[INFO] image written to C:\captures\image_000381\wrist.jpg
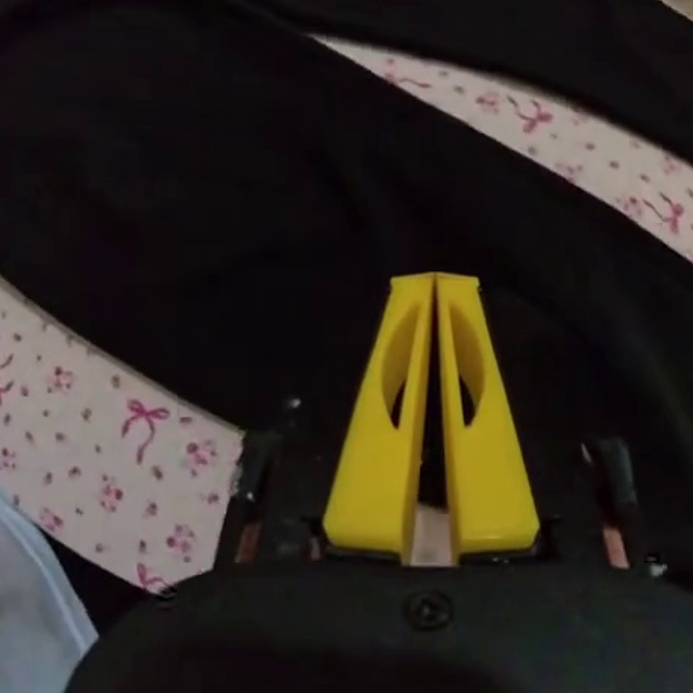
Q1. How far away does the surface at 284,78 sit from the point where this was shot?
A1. Around 23.1 cm.

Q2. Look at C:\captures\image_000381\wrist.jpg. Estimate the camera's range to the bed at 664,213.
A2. Around 20.6 cm.

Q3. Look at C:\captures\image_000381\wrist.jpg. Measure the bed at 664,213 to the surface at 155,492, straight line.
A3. Around 33.4 cm.

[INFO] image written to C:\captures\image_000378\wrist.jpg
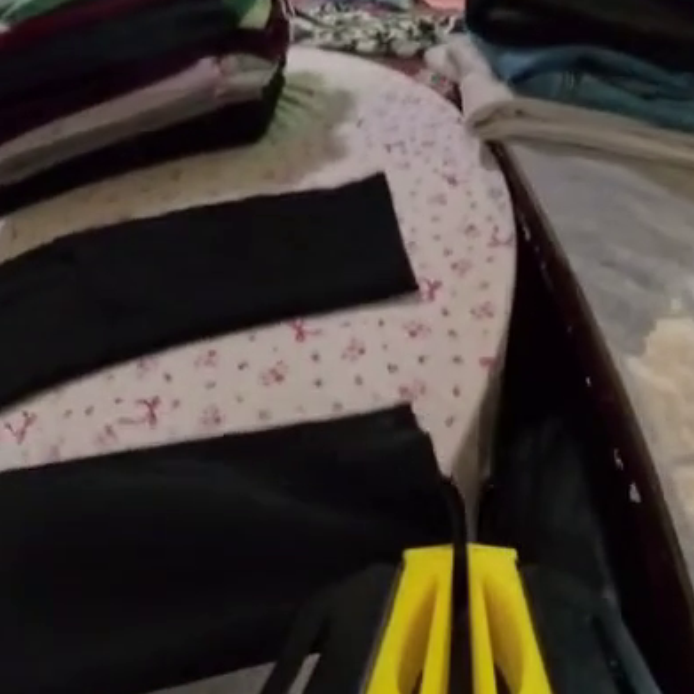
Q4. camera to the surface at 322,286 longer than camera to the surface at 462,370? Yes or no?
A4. Yes.

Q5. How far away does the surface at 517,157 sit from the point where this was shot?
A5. Around 46.1 cm.

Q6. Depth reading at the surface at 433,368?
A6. Around 32.4 cm.

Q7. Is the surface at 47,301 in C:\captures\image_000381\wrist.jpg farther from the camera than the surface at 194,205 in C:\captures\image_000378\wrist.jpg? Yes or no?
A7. No.

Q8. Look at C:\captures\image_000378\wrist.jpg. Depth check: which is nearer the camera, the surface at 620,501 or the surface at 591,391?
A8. The surface at 620,501.

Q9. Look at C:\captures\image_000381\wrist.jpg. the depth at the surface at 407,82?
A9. Around 23.2 cm.

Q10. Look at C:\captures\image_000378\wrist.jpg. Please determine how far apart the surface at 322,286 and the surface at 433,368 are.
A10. Around 10.8 cm.

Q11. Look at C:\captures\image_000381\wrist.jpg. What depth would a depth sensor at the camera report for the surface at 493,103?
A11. Around 22.5 cm.

